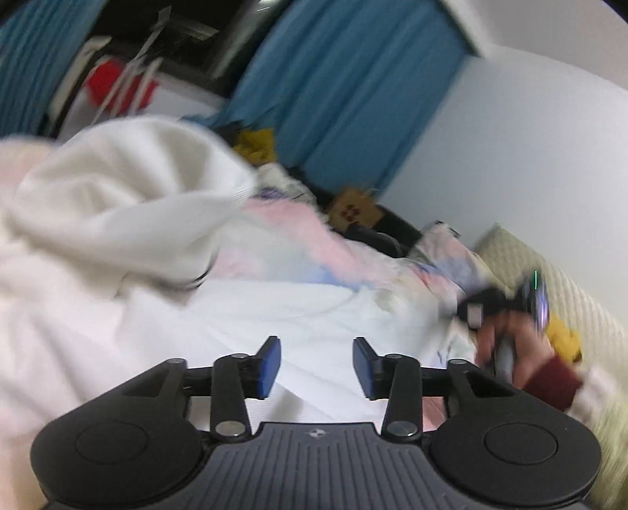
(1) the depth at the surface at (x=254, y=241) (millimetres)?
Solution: Depth: 593 mm.
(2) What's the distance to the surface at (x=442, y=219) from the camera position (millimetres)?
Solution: Depth: 1876 mm.
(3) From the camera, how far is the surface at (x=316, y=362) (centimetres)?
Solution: Depth: 39.3 cm.
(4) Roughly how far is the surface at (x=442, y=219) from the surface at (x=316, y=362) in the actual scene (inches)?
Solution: 70.1 in
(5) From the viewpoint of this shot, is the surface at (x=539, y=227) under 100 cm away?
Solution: No
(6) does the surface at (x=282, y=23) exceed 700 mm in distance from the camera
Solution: Yes
